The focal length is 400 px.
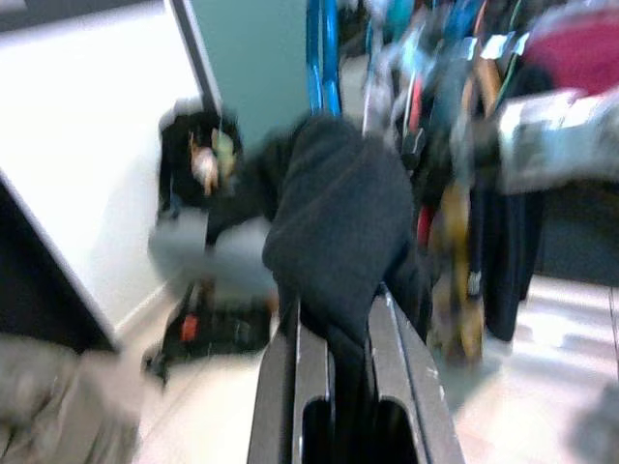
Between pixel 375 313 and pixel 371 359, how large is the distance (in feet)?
0.033

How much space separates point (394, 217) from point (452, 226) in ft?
2.243

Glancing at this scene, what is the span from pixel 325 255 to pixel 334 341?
17 mm

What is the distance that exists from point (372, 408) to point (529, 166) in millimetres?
317

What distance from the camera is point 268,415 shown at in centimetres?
6.5

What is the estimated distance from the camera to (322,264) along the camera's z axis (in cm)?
7.8

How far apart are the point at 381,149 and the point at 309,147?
20 mm

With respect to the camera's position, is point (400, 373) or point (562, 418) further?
point (562, 418)

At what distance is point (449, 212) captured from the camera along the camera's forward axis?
0.726 meters

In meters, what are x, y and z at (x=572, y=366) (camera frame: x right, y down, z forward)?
(0.641, 0.355, 1.005)

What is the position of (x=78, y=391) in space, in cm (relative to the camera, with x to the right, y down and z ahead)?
(-56.5, 38.1, 90.4)

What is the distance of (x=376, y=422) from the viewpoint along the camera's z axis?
0.229 ft

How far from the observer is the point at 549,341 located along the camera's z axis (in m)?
1.082

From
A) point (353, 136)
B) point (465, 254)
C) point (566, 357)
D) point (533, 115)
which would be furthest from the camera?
point (566, 357)

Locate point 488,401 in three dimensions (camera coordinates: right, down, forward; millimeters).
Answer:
(411, 425, 960)

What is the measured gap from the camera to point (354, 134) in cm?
10.7

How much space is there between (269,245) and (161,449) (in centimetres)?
112.6

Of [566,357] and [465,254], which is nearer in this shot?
[465,254]

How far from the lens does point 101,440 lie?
3.029 feet

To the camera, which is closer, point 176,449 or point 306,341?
point 306,341

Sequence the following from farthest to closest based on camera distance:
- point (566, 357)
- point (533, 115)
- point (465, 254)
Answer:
point (566, 357), point (465, 254), point (533, 115)

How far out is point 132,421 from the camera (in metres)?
1.048

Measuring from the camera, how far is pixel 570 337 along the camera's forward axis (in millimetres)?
1082
